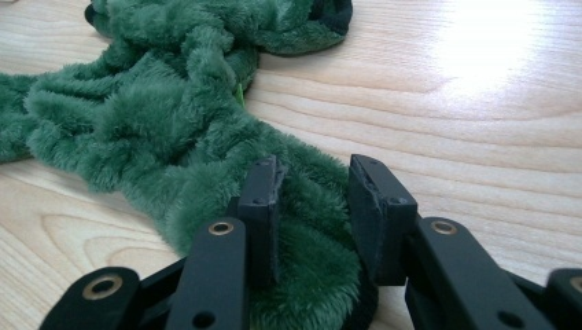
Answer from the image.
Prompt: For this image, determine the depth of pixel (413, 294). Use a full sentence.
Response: The z-distance from the camera to pixel (413, 294) is 6.4 cm.

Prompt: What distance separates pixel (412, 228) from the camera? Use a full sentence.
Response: The distance between the lens and pixel (412, 228) is 7.0 cm.

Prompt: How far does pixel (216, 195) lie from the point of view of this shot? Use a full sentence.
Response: From the look of it, pixel (216, 195) is 9.3 cm from the camera.

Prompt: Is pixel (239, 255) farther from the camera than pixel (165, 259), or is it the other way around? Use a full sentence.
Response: Measured from the camera, the farther of pixel (239, 255) and pixel (165, 259) is pixel (165, 259).

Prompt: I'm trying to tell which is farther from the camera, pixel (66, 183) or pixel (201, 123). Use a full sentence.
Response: When pixel (66, 183) and pixel (201, 123) are compared by camera distance, the farther is pixel (66, 183).

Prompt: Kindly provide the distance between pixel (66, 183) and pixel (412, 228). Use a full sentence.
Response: The distance of pixel (66, 183) from pixel (412, 228) is about 15.9 cm.

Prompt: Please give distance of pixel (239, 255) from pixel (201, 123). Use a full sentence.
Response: A string stretched from pixel (239, 255) to pixel (201, 123) would measure 6.2 cm.

